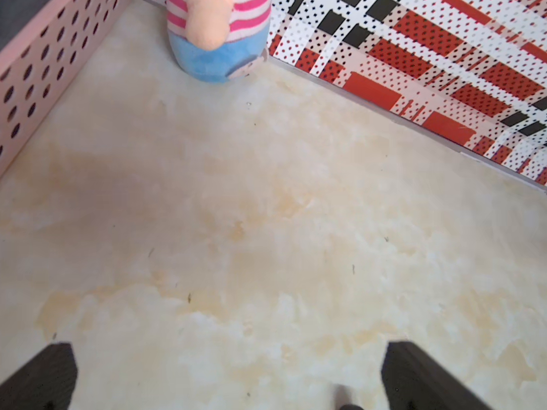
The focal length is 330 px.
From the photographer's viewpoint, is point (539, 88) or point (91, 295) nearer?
point (91, 295)

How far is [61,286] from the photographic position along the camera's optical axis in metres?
0.164

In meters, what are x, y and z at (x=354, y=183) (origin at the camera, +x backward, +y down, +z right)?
(-0.309, -0.020, 0.069)

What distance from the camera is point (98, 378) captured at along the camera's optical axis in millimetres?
161

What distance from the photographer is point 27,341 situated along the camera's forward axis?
0.150 meters

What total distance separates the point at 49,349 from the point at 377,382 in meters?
0.216

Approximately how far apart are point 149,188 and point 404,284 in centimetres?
21.3

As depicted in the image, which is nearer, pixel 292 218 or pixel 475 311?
pixel 292 218

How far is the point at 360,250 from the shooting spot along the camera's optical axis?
28.3cm

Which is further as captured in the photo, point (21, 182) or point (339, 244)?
point (339, 244)

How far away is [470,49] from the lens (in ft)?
1.168

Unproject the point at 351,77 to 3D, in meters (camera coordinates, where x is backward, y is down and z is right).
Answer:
(-0.387, -0.139, 0.086)

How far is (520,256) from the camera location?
394mm

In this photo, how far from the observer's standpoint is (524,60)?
36.6 cm

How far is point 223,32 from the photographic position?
190 mm

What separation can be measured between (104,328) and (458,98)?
43.0 cm

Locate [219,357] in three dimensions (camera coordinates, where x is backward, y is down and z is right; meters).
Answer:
(-0.196, 0.081, -0.033)

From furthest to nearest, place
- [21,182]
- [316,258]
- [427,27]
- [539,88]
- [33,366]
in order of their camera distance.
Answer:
[539,88] > [427,27] > [316,258] > [21,182] > [33,366]

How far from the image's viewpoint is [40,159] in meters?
0.177

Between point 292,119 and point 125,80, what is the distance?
0.146 meters

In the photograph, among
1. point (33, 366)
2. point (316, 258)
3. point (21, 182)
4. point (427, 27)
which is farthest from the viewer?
point (427, 27)

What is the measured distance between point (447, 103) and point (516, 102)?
0.231ft

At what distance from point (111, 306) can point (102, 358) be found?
0.024 m
